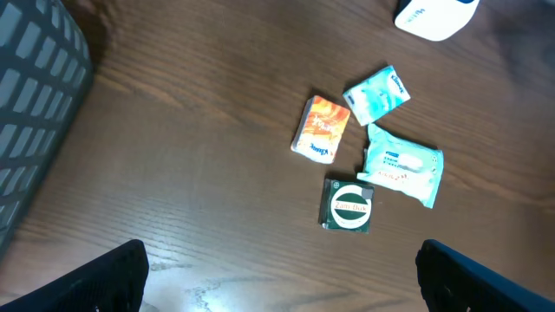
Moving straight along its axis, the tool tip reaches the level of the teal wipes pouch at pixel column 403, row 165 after ten inches.
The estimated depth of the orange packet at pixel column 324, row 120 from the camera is fourteen inches.
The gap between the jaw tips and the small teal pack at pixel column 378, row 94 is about thirteen inches.
